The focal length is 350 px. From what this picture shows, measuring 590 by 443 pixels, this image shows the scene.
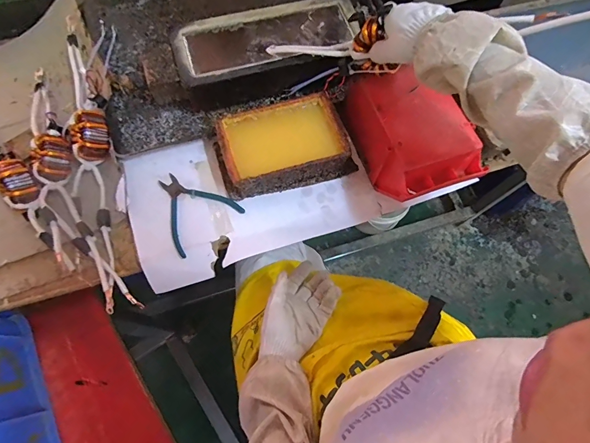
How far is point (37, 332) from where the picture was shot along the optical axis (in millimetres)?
594

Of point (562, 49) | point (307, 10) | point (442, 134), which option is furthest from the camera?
point (562, 49)

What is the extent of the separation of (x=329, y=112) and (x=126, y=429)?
1.980ft

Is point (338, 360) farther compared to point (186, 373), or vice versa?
point (186, 373)

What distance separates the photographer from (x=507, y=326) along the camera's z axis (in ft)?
4.313

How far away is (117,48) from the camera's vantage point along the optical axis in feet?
2.341

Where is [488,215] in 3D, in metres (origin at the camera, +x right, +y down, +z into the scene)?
(0.826, -0.027, 1.470)

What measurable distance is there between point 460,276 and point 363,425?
49.80 inches

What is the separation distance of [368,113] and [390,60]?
0.094m

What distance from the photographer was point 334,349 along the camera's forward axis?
46.6 centimetres

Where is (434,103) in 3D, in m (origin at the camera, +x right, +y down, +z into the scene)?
(0.223, -0.189, 0.555)

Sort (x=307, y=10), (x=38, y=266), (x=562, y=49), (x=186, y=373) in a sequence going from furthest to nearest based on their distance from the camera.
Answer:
(x=186, y=373), (x=562, y=49), (x=307, y=10), (x=38, y=266)

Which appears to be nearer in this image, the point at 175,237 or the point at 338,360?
the point at 338,360

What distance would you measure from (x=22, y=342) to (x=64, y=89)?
469 millimetres

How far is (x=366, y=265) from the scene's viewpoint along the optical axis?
136.5cm

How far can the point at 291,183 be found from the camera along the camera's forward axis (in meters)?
0.609

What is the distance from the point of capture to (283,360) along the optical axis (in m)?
0.472

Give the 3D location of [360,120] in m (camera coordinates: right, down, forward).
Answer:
(0.115, -0.176, 0.610)

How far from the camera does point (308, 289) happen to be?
568 millimetres

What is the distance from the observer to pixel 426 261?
1402 mm

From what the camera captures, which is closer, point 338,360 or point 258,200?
point 338,360

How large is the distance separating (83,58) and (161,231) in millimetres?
358

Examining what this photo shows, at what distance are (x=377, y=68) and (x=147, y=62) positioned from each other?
0.391 meters
